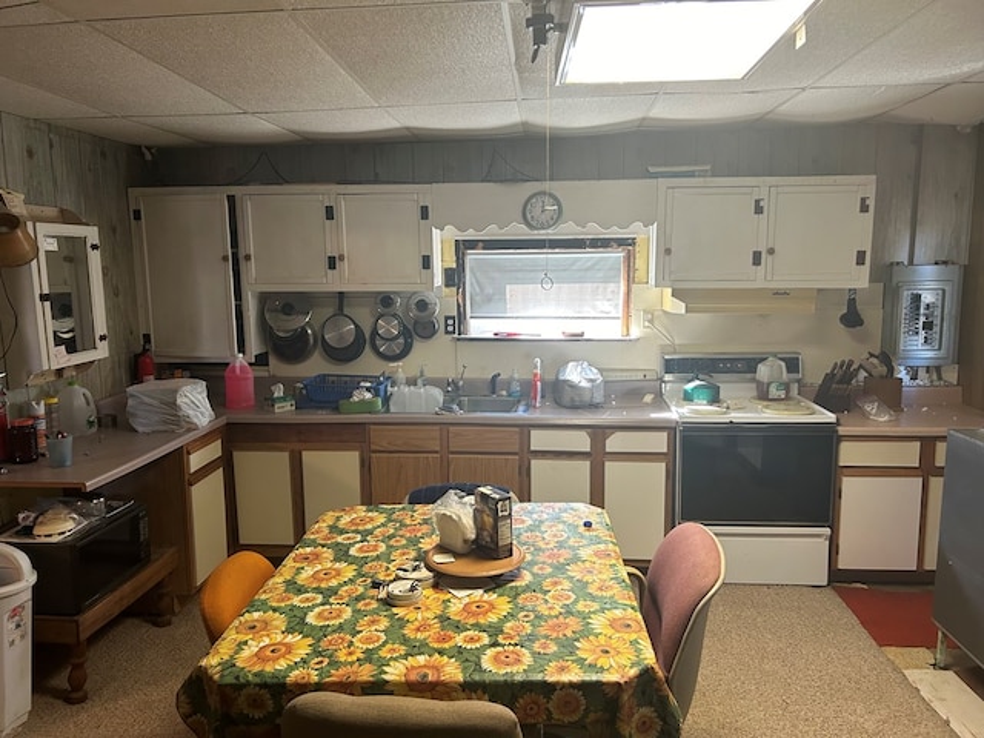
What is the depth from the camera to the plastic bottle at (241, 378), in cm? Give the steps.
Edges: (238, 353), (240, 410)
Real size across the view ~ 30.6 cm
Size in the image = sqrt((240 - 238)**2 + (410 - 353)**2) = 57 px
Focal length ~ 730 px
Distance = focal length * real size / size in the image = 730 * 30.6 / 57 = 391.9 cm
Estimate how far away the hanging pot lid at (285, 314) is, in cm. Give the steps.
Edges: (263, 314), (312, 314)
Real size across the view ~ 27.6 cm
Size in the image = 312 - 263 = 49 px
Distance = focal length * real size / size in the image = 730 * 27.6 / 49 = 411.2 cm
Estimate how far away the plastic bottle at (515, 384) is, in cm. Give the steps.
Edges: (514, 368), (514, 398)
Real size across the view ~ 16.5 cm
Size in the image = 398 - 368 = 30 px
Distance = focal length * real size / size in the image = 730 * 16.5 / 30 = 401.5 cm
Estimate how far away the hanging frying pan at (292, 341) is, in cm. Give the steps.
Edges: (269, 343), (317, 343)
Real size across the view ~ 27.5 cm
Size in the image = 317 - 269 = 48 px
Distance = focal length * real size / size in the image = 730 * 27.5 / 48 = 418.2 cm
